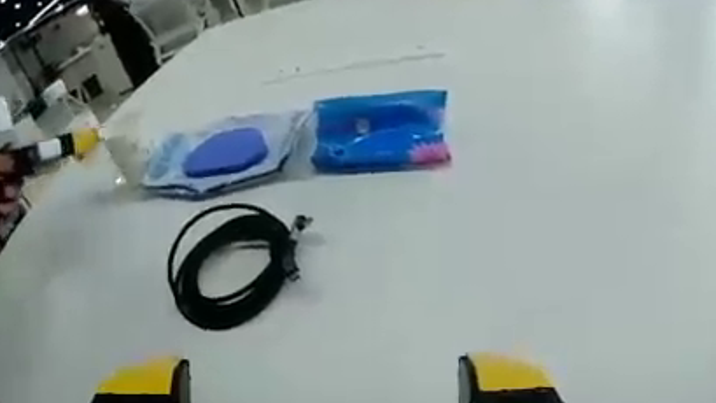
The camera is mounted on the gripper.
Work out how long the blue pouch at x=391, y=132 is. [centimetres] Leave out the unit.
12.0

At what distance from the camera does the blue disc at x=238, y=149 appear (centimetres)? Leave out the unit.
40.5

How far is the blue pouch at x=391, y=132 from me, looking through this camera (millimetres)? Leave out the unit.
338

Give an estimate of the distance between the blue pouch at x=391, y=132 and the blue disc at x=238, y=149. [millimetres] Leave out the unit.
172

